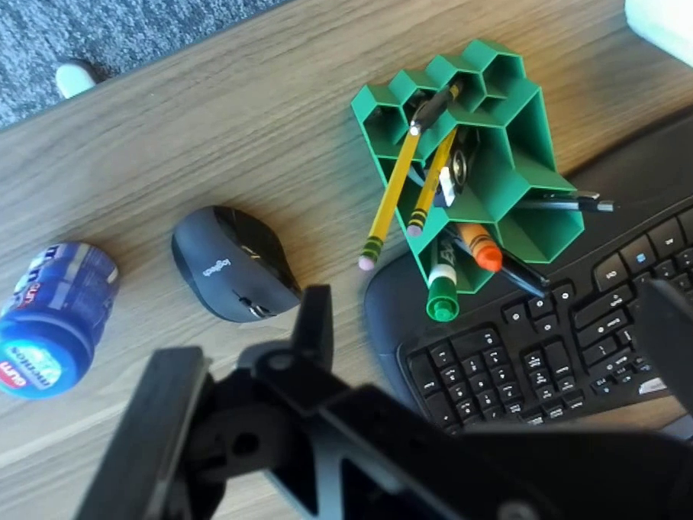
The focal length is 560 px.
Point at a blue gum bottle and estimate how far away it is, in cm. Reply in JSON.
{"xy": [50, 313], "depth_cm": 31.7}
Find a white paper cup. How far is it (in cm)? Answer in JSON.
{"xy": [683, 31], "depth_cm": 30.4}
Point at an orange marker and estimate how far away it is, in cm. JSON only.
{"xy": [481, 249], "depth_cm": 31.1}
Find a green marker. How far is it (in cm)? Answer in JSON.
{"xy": [443, 305], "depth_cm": 31.9}
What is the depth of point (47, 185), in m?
0.364
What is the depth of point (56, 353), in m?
0.311
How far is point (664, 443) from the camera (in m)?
0.094
